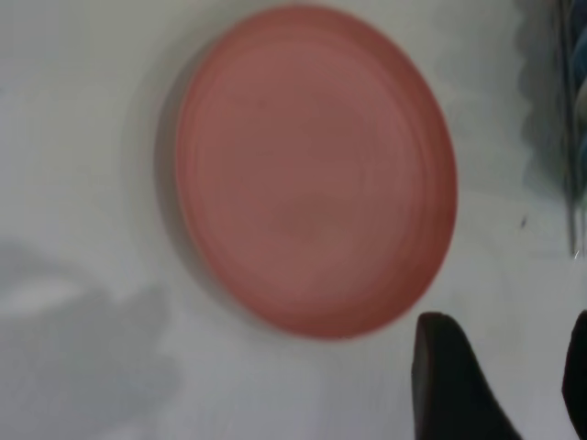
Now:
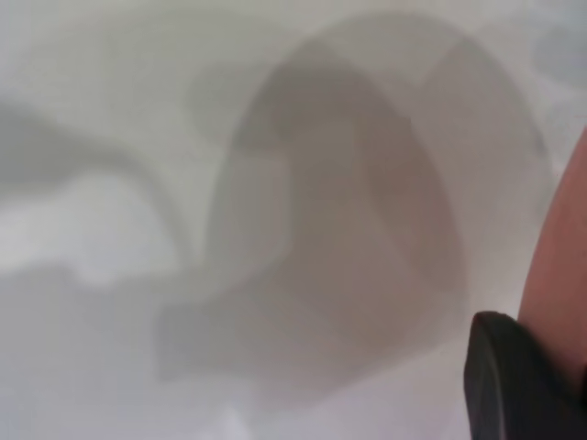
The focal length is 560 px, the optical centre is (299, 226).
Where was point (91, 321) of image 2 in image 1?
[143, 175]
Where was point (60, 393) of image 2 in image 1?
[124, 209]
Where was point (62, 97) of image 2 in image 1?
[139, 57]
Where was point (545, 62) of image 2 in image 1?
[460, 77]
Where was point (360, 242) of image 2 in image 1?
[311, 168]
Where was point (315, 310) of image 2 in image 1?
[278, 202]
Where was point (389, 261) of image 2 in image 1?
[332, 184]
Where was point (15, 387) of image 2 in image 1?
[101, 199]
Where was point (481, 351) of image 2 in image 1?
on the gripper
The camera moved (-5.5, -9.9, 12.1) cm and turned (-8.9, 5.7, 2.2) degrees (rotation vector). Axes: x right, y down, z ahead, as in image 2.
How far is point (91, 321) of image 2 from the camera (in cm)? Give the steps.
Match in image 1: (143, 175)
Lens distortion: small
Without the rotation = (143, 175) rotated by (8.9, -5.7, -2.2) degrees = (72, 89)
Parallax in y = 89 - 321 = -232 px
Pixels from centre = 89 - 226 = -137 px
Depth = (focal length × move down - pixels from centre × move ahead) / parallax = (560 × (-9.9) - (-137) × 12.1) / (-232) = (-5544 - (-1657.7)) / (-232) = -3886.3 / (-232) = 16.8 cm
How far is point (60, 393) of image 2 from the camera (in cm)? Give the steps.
Match in image 1: (124, 209)
Lens distortion: small
Without the rotation = (124, 209) rotated by (8.9, -5.7, -2.2) degrees = (55, 127)
Parallax in y = 127 - 393 = -266 px
Pixels from centre = 127 - 226 = -99 px
Depth = (focal length × move down - pixels from centre × move ahead) / parallax = (560 × (-9.9) - (-99) × 12.1) / (-266) = (-5544 - (-1197.9)) / (-266) = -4346.1 / (-266) = 16.3 cm
